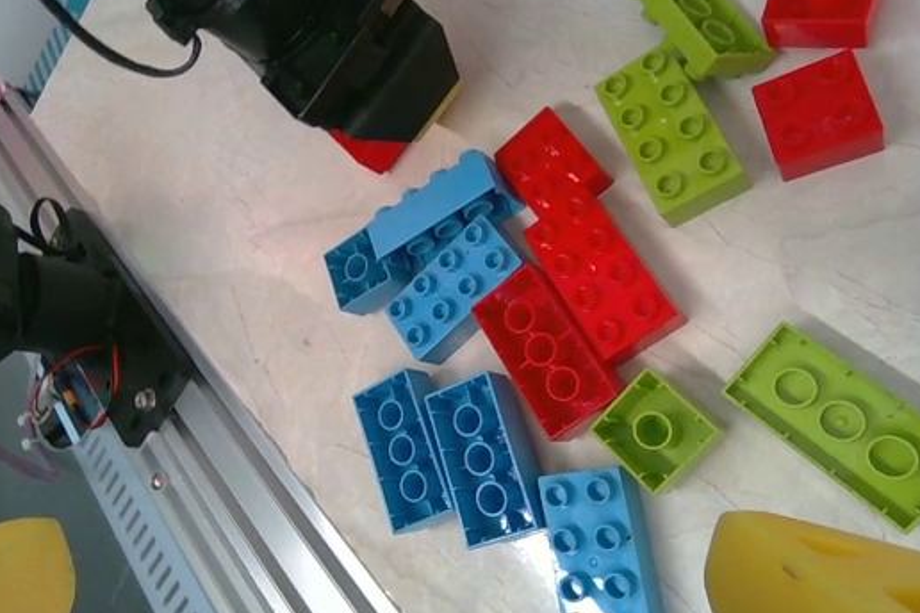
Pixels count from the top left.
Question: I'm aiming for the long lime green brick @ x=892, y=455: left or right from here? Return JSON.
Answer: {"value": "right"}

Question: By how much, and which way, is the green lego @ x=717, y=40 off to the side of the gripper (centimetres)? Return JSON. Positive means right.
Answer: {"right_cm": 12.3}

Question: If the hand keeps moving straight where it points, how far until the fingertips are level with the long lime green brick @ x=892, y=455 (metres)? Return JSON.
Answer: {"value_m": 0.100}

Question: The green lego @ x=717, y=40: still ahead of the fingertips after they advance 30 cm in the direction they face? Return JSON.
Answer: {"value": false}

